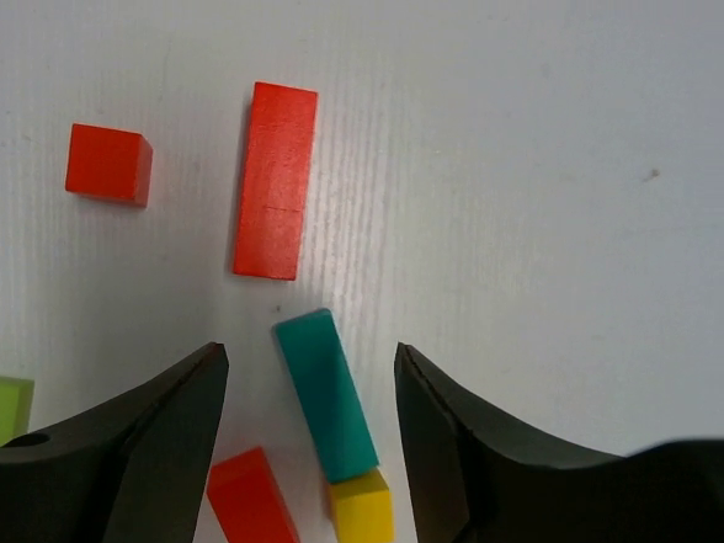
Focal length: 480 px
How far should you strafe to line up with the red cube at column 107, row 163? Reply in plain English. In the left-right direction, the red cube at column 107, row 163 is displaced from the claw by 8cm to the left.
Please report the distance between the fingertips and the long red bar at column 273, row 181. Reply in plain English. Distance from the claw tips to the long red bar at column 273, row 181 is estimated at 8cm.
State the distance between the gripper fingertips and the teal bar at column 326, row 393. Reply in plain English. Straight-line range from the fingertips to the teal bar at column 326, row 393: 7cm.
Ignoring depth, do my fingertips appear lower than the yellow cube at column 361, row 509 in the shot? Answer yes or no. No.
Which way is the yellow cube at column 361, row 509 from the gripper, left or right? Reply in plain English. The lateral correction needed for the yellow cube at column 361, row 509 is to the right.
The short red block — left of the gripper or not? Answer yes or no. yes
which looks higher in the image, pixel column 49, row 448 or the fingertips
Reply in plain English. In the image, the fingertips appear higher than pixel column 49, row 448.
